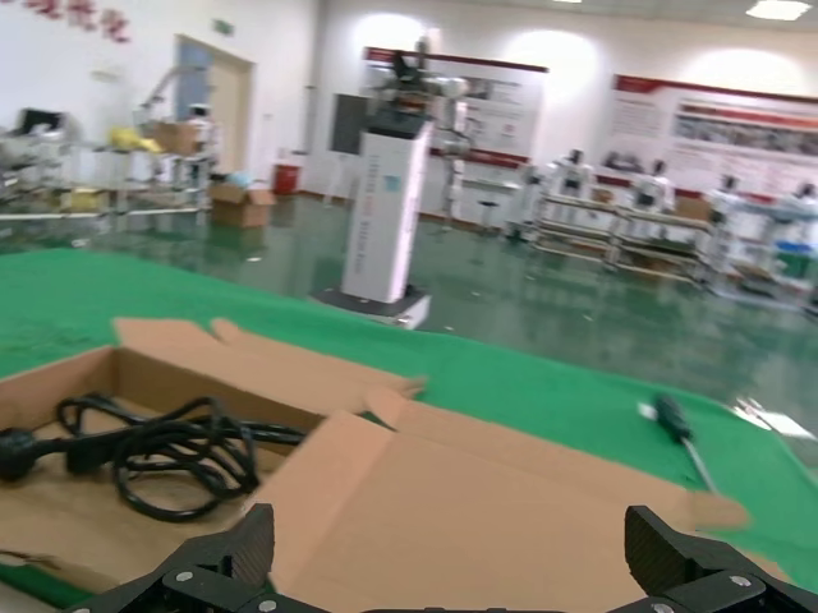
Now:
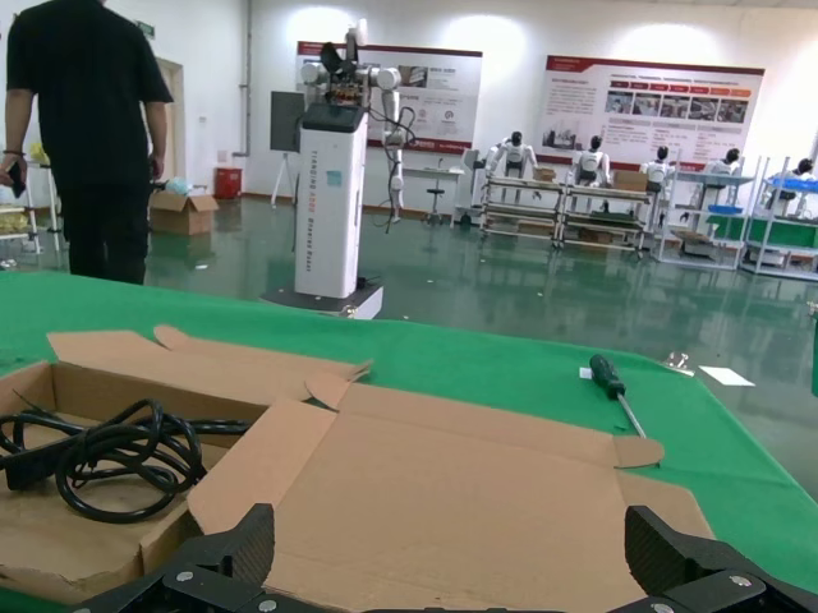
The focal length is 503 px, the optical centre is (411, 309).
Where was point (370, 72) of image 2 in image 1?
[435, 80]
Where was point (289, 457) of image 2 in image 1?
[345, 475]
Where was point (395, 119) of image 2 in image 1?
[457, 129]
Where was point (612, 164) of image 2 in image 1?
[675, 190]
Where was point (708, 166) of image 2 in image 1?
[778, 200]
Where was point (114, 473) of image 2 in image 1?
[166, 467]
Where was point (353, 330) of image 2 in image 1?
[405, 340]
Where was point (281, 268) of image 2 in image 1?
[329, 268]
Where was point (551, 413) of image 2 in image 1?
[611, 452]
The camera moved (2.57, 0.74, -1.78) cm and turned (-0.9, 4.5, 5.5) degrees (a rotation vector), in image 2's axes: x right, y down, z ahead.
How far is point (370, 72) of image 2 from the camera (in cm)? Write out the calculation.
In image 1: (435, 80)
Lens distortion: small
With the camera's turn undone = (435, 80) rotated by (0.9, -4.5, -5.5) degrees = (373, 71)
Disparity in x = 373 - 370 = 3 px, too small to triangulate
Depth by eye ≈ 255.4 cm
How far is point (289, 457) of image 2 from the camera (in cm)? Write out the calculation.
In image 1: (345, 475)
Lens distortion: small
With the camera's turn undone = (345, 475) rotated by (0.9, -4.5, -5.5) degrees = (321, 476)
Disparity in x = 321 - 289 = 32 px
Pixels from centre = 321 - 411 = -90 px
Depth = (focal length × move right - pixels from centre × move ahead) / disparity = (503 × 2.57 - (-90) × (-1.78)) / 32 = (1292.71 - 160.2) / 32 = 1132.51 / 32 = 35.4 cm
